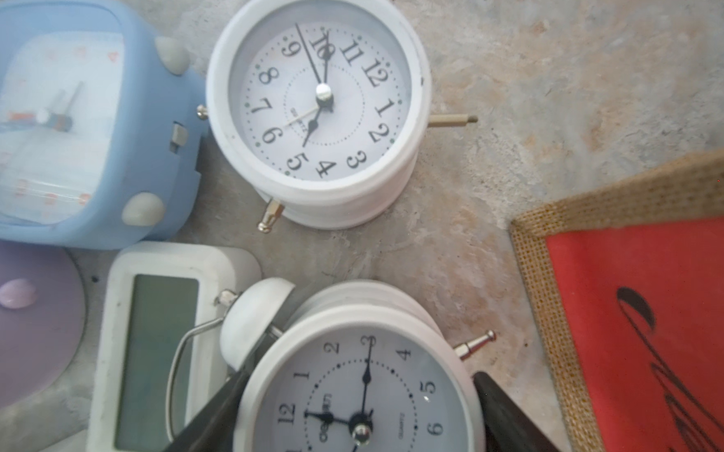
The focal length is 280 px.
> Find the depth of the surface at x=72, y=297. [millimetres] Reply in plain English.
The surface at x=72, y=297 is at a depth of 137 mm.
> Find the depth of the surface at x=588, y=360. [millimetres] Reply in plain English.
The surface at x=588, y=360 is at a depth of 118 mm.
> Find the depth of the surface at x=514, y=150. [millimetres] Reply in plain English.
The surface at x=514, y=150 is at a depth of 142 mm.
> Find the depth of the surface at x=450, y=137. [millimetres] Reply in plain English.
The surface at x=450, y=137 is at a depth of 144 mm.
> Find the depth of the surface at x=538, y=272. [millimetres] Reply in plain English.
The surface at x=538, y=272 is at a depth of 133 mm.
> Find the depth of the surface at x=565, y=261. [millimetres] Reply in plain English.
The surface at x=565, y=261 is at a depth of 122 mm.
